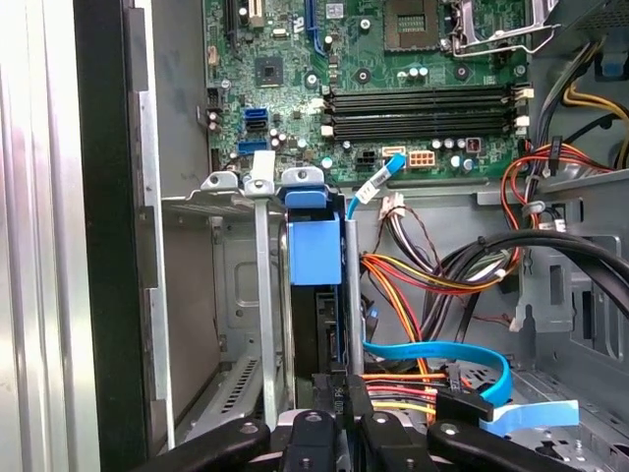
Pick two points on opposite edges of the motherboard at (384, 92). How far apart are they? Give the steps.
Real span ≈ 23.0 cm
Opposite edges: (207, 92), (521, 92)
Apparent span = 521 − 207 = 314 px
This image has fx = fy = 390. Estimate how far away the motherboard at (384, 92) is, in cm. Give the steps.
Distance = focal length × real span ÷ apparent span = 390 × 23.0 ÷ 314 = 28.6 cm
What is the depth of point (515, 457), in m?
0.088
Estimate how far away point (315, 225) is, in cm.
15.9
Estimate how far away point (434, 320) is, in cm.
25.2
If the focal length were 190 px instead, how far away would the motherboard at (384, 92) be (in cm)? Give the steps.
Distance = focal length × real span ÷ apparent span = 190 × 23.0 ÷ 314 = 13.9 cm
